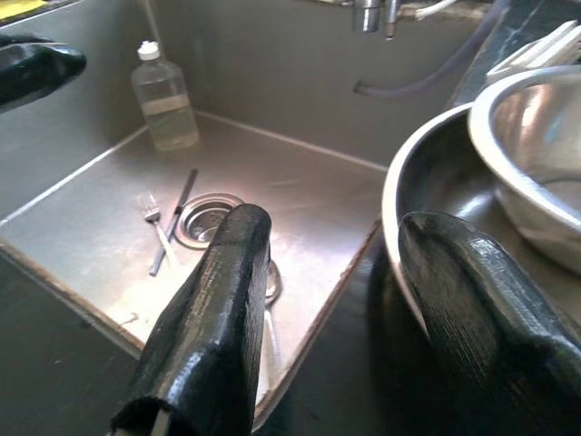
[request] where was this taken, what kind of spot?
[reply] at a metal sink
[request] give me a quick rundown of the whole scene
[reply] Two black gripper fingers reach over a dark counter toward a metal sink basin. Some utensils lie around the drain, and a clear bottle with a white cap stands in the back corner. Shiny metal bowls sit on the right, with a smaller one in a larger one.
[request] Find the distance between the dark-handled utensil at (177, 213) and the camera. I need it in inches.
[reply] Somewhere near 20.0 inches.
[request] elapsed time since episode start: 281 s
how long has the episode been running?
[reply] 281 s
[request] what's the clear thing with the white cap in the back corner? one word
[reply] bottle
